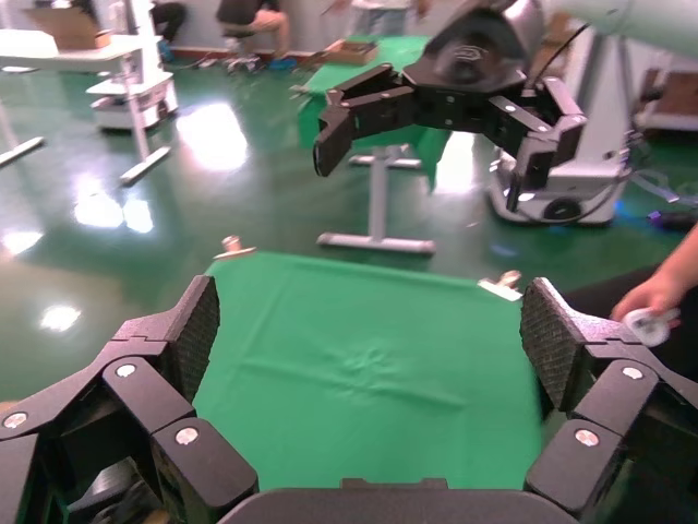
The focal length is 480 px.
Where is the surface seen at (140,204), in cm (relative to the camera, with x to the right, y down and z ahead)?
(-108.0, -29.5, 243.3)

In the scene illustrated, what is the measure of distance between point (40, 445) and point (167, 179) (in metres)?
2.81

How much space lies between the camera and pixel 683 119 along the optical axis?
9.292ft

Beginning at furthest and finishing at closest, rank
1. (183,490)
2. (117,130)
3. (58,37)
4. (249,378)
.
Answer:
(117,130)
(58,37)
(249,378)
(183,490)

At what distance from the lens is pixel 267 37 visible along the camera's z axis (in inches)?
174.86

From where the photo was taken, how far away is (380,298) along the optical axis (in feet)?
2.71

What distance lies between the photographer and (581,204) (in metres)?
2.21

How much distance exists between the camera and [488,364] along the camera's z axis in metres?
0.71

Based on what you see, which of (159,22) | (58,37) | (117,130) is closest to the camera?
(58,37)

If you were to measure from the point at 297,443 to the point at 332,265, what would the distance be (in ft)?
1.23

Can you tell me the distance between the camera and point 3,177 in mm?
2648

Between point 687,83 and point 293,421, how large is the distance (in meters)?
3.19

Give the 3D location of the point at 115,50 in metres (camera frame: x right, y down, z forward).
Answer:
(-1.185, -1.069, 2.380)

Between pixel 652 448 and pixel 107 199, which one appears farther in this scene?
pixel 107 199

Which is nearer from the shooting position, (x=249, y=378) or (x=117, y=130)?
(x=249, y=378)

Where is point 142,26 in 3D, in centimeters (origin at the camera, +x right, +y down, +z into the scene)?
(-128.7, -146.4, 293.0)

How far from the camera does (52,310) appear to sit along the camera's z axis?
178.8 cm

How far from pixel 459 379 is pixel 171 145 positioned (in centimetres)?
285.7

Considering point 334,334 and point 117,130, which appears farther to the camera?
point 117,130

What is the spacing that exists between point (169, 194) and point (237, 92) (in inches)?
71.03

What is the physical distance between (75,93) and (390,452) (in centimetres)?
434.7

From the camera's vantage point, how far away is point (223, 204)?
2450 mm

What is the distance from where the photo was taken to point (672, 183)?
2.58 metres
